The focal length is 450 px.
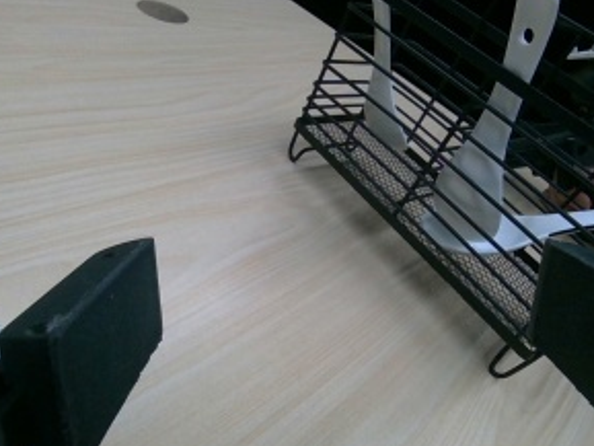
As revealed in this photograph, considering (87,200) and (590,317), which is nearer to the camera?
(590,317)

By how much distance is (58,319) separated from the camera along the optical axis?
0.061 meters

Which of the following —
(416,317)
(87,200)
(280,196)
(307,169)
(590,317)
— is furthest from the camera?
(307,169)

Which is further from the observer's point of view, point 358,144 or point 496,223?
point 358,144

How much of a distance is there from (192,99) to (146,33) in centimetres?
10.6

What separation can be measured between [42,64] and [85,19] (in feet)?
0.305

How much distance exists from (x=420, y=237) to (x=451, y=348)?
0.063 metres

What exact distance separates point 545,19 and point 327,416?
7.24 inches

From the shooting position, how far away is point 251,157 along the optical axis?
12.12 inches

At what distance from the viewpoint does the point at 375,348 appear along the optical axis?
0.731 feet

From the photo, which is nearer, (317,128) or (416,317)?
(416,317)

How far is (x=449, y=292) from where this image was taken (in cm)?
27.6

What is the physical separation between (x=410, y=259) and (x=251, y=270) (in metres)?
0.111

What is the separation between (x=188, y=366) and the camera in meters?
0.181

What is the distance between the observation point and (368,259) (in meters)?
0.272

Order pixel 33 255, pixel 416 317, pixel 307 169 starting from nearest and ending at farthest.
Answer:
pixel 33 255, pixel 416 317, pixel 307 169

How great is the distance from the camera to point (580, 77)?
360 mm

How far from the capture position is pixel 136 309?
0.083 m

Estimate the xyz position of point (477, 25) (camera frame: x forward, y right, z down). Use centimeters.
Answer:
(27.7, 11.3, -12.4)

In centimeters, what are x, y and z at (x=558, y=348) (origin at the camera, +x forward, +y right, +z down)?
(8.8, 5.2, 2.5)

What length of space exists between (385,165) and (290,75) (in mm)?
189

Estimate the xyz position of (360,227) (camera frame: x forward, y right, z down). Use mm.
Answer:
(293, 42, 3)

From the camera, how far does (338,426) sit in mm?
185
